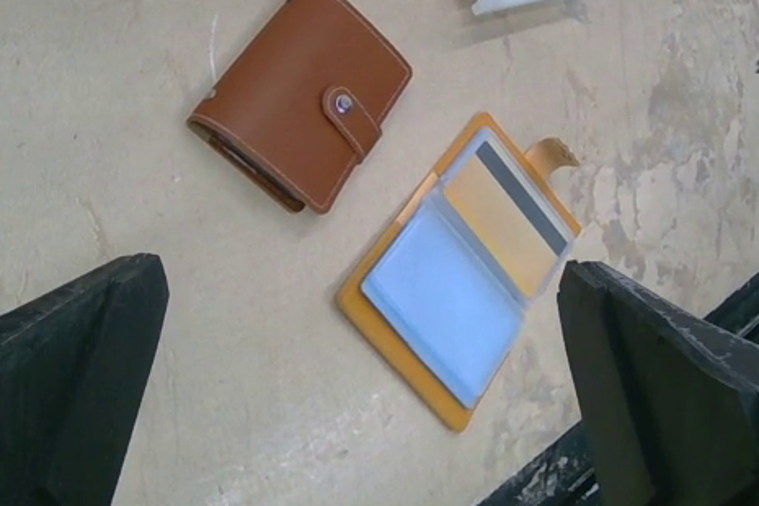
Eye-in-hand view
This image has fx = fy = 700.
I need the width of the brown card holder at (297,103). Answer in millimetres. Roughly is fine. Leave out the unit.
104

